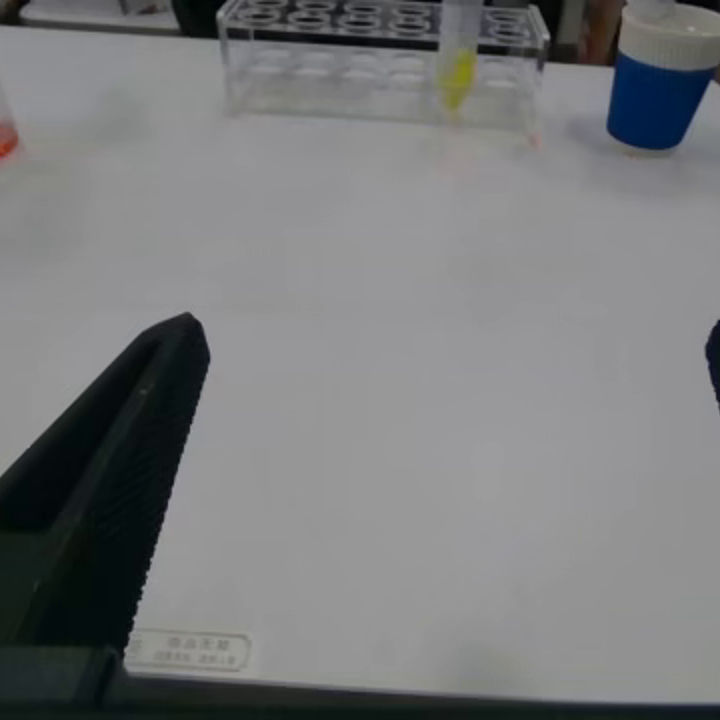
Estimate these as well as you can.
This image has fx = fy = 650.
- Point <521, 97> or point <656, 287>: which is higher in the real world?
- Point <521, 97>.
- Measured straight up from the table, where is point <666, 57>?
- 7.5 cm.
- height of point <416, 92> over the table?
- 1.9 cm.
